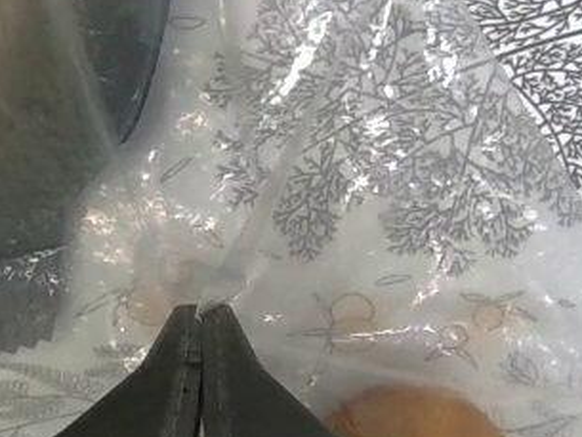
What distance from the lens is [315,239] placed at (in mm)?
169

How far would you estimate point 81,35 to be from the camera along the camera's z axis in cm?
12.7

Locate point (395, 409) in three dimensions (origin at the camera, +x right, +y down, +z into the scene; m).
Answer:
(0.023, 0.042, 0.169)

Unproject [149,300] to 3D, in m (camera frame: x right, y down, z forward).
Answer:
(-0.033, 0.019, 0.173)

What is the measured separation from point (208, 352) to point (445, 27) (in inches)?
3.36

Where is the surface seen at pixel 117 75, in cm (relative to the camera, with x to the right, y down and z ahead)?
(-3.2, -2.6, 13.6)

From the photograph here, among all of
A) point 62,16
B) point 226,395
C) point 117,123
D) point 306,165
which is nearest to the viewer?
point 226,395

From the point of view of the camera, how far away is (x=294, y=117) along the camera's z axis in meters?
0.162

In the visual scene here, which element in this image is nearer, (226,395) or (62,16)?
(226,395)

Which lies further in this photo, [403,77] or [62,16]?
[403,77]

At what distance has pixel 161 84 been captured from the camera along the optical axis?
16.1 cm

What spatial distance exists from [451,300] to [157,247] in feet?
0.221

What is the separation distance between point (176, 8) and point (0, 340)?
0.288 feet

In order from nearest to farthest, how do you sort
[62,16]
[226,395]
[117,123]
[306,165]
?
[226,395] < [62,16] < [117,123] < [306,165]

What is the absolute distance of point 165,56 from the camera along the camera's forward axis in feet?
0.523

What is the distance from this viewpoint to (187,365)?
0.356 feet

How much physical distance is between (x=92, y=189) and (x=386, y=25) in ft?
0.238

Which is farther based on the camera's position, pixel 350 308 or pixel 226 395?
pixel 350 308

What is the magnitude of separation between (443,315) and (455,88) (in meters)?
0.051

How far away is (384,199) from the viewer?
16.7 cm

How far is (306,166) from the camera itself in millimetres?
165

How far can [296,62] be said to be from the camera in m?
0.159

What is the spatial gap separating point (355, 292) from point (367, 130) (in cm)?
3.7
